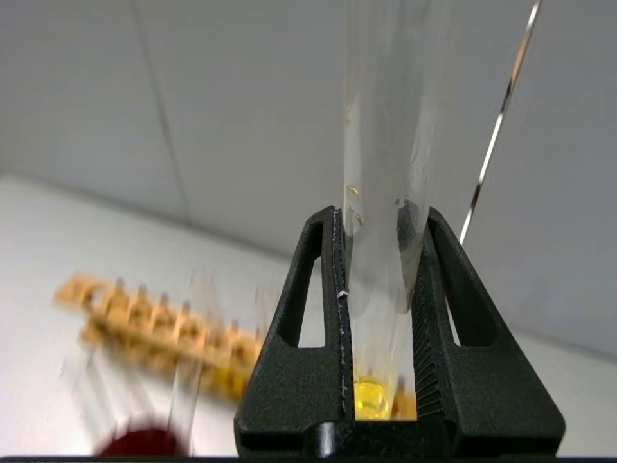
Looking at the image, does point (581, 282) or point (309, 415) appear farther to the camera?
point (581, 282)

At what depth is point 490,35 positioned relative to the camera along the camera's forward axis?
332mm

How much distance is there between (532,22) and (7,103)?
71.9cm

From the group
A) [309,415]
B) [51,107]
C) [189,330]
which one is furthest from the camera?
[51,107]

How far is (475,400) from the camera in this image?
0.074 metres

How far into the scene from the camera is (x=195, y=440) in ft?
1.385

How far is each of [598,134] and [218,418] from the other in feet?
1.480

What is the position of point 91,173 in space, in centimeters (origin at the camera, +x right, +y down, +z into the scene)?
(-34.5, -9.2, 69.4)

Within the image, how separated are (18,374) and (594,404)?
25.18 inches

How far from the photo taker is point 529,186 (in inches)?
15.58

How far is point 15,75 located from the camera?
2.023 ft

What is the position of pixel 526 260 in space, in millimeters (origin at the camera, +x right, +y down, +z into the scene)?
(243, 32, 448)

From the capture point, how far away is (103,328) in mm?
504

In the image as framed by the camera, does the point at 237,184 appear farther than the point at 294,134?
Yes

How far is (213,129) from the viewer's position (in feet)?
1.733

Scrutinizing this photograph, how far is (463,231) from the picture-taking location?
45.9cm

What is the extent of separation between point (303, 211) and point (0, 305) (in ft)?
1.317

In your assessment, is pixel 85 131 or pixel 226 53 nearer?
pixel 226 53

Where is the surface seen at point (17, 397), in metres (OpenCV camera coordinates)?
(-0.306, 0.175, 0.460)

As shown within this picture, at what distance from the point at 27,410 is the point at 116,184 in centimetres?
35.1

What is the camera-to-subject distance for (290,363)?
8.6 cm

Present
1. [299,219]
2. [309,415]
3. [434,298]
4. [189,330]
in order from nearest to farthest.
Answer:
[309,415]
[434,298]
[189,330]
[299,219]

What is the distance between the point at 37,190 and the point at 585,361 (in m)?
0.872
